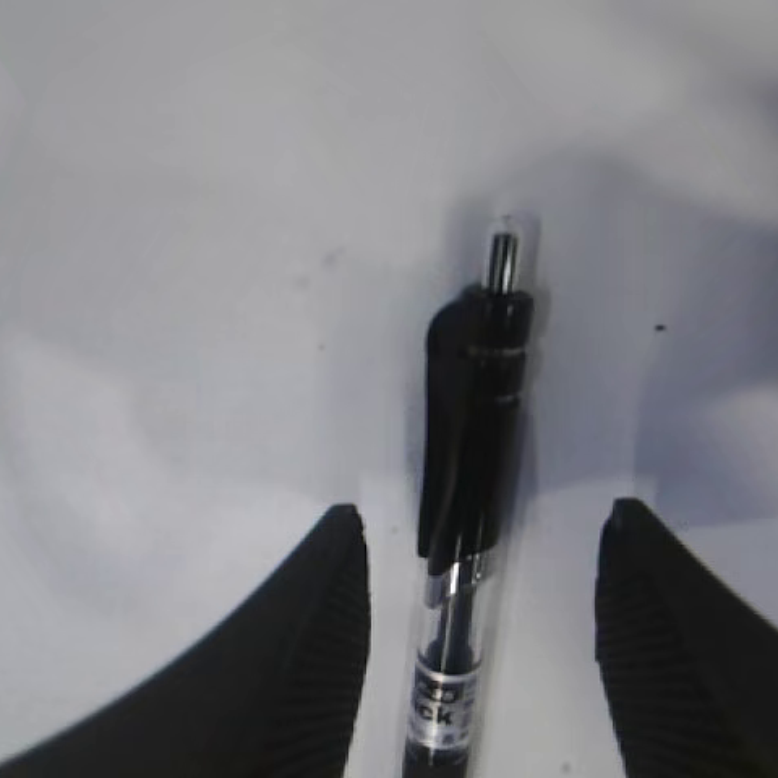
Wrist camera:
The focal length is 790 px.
You point straight at the pen at (x=478, y=333) after moving 0.1 cm to the right and 2.7 cm up.
The depth of the pen at (x=478, y=333) is 12.0 cm.
